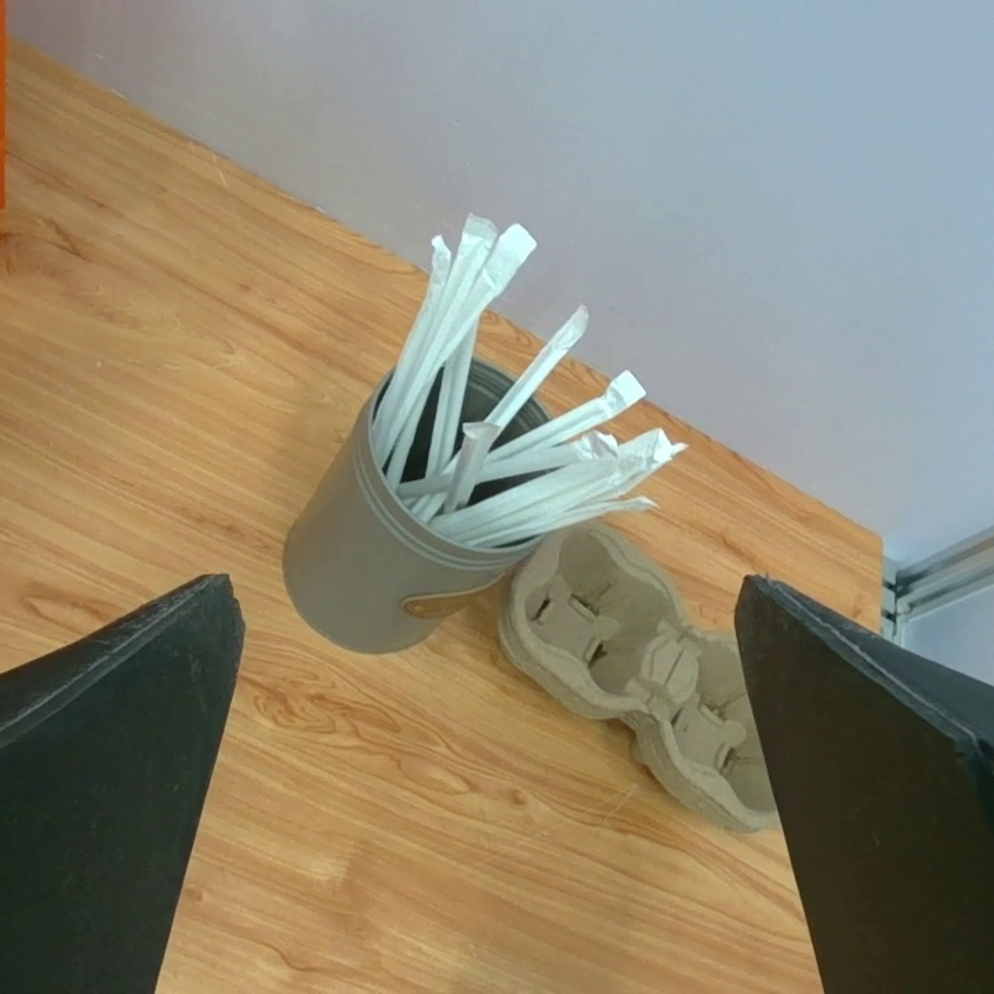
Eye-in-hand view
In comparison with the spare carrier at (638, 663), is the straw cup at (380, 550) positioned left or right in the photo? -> Left.
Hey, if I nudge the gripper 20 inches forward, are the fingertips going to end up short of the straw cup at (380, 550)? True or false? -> False.
